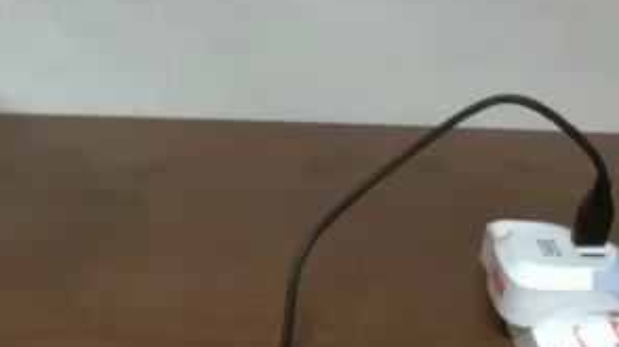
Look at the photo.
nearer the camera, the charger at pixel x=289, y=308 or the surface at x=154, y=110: the charger at pixel x=289, y=308
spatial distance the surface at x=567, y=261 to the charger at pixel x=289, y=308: 0.15 metres
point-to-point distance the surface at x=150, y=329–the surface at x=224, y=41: 0.30 metres
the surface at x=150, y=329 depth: 0.37 metres
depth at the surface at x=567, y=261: 0.34 metres
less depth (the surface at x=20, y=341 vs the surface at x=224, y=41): the surface at x=20, y=341
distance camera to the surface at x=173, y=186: 0.52 metres
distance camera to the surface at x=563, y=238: 0.35 metres
